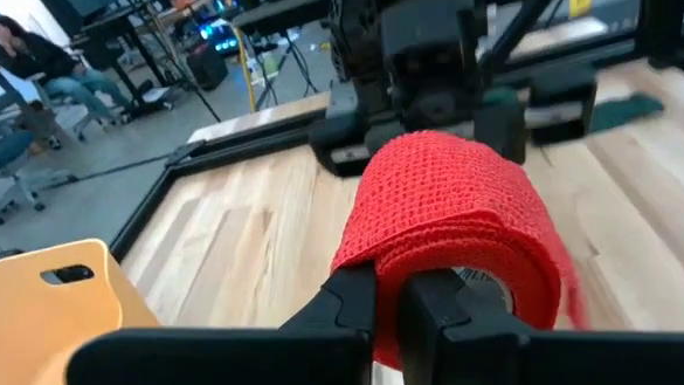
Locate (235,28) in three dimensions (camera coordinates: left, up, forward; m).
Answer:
(0.271, 0.418, 0.966)

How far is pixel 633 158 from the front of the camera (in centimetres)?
35.8

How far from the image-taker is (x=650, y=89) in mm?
429

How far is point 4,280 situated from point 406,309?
0.436m

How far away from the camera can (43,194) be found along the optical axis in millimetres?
3292

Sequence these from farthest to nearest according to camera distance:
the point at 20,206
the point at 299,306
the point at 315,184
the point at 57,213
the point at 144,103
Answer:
the point at 144,103 > the point at 20,206 > the point at 57,213 > the point at 315,184 > the point at 299,306

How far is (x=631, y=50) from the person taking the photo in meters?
0.476

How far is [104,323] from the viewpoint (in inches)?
15.18

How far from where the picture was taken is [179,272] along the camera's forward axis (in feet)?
1.495

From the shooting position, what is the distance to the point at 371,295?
2.80 inches

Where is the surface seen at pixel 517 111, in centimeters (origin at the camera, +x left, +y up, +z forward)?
(-11.0, 5.1, 23.6)

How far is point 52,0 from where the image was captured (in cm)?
335.1

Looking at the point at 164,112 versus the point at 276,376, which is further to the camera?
the point at 164,112

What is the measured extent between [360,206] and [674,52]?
0.563 meters

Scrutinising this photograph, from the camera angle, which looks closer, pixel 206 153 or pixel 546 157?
pixel 546 157

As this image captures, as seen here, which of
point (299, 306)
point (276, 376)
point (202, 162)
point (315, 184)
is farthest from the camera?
point (202, 162)

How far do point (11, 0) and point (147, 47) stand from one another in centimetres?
119.6

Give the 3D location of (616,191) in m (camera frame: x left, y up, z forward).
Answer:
(-0.248, 0.001, 0.336)

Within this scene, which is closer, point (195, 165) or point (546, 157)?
point (546, 157)

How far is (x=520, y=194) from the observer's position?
9.8 cm

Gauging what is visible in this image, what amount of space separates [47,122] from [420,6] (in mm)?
4746

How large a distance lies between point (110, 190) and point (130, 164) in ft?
1.136

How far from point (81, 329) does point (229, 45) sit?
4.312 m
